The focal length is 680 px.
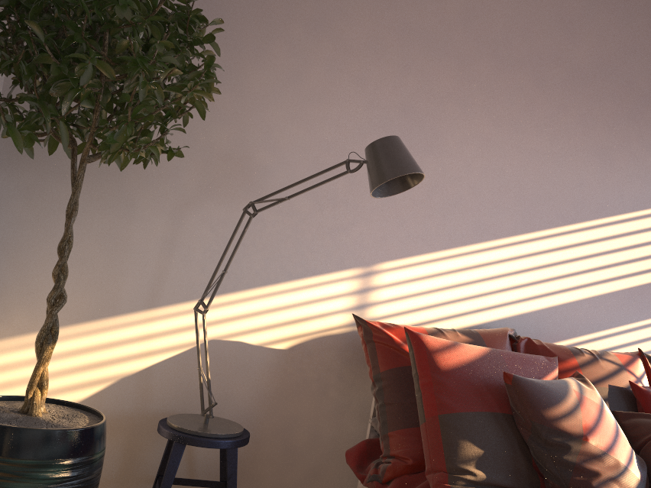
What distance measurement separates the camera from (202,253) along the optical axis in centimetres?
273

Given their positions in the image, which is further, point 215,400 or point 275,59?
point 275,59

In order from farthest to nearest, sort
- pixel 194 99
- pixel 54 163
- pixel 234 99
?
pixel 234 99, pixel 54 163, pixel 194 99

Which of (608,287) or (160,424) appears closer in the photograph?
(160,424)

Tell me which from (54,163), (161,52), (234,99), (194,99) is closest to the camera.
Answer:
(161,52)

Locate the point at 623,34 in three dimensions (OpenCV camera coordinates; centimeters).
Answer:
(140, -98, 322)

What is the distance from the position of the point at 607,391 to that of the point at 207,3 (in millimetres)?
2240

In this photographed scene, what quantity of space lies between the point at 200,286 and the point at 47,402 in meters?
0.73

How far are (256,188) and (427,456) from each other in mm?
1259

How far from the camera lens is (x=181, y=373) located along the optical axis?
8.86 ft

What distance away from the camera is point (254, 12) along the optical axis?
2.79 meters

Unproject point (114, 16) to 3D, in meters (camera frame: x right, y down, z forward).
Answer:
(-0.53, -0.57, 1.76)

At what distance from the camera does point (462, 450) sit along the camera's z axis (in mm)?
2173

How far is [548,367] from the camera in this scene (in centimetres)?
263

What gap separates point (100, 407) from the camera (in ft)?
8.60

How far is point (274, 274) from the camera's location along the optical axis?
2796 mm

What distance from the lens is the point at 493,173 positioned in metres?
3.04

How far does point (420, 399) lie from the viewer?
2319 mm

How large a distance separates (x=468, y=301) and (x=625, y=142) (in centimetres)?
109

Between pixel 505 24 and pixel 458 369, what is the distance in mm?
1624

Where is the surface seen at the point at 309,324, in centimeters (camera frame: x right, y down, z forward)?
(-7, 34, 283)

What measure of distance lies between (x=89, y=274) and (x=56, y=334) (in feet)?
1.95

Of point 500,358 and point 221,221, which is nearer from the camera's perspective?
point 500,358
